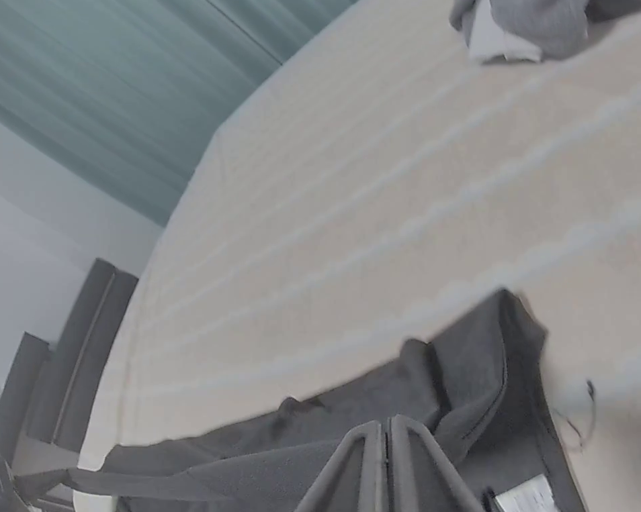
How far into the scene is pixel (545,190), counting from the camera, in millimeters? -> 184
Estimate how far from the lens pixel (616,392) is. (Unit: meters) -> 0.111
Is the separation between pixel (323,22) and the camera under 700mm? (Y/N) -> N
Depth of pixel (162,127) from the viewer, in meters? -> 1.841
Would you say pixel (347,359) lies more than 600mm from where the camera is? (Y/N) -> N
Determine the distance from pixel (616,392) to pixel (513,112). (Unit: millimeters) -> 215
